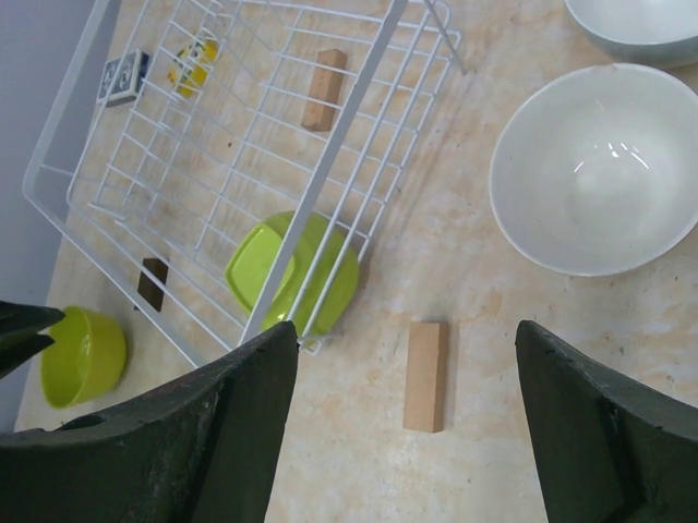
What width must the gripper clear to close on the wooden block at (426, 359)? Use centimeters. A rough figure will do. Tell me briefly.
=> For the wooden block at (426, 359), the width is 3 cm.
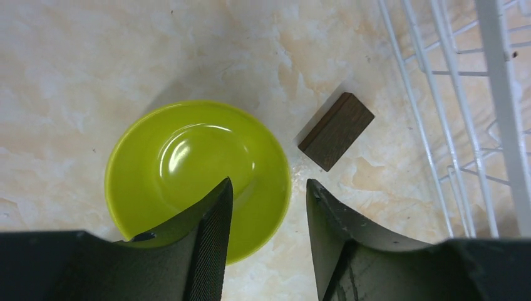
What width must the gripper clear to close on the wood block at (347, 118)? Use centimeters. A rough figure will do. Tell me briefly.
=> For the wood block at (347, 118), the width is 3 cm.
